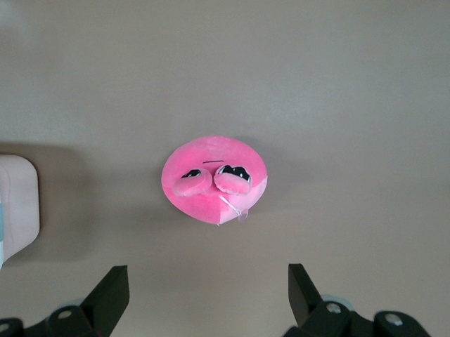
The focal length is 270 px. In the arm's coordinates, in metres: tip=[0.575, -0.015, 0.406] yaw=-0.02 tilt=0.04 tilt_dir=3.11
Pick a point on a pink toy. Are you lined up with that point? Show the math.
Pink toy: pixel (214, 175)
Going straight down, the gripper lands at: (224, 192)
Gap right in the image ≈ -0.014 m
Gap up in the image ≈ 0.022 m
Image right, in the arm's axes = (cos(yaw), sin(yaw)) = (cos(-0.02), sin(-0.02)) = (1.000, -0.020)
Image up, in the arm's axes = (-sin(yaw), cos(yaw)) = (0.020, 1.000)
Move = gap right · image right + gap up · image up = -0.014 · (1.000, -0.020) + 0.022 · (0.020, 1.000) = (-0.014, 0.022) m
New position = tip + move = (0.575, -0.015) + (-0.014, 0.022) = (0.561, 0.007) m
Length of the move = √((-0.014)² + 0.022²) = 0.026 m
Lined up (within 0.02 m)? 0.026 ≥ 0.02, so no
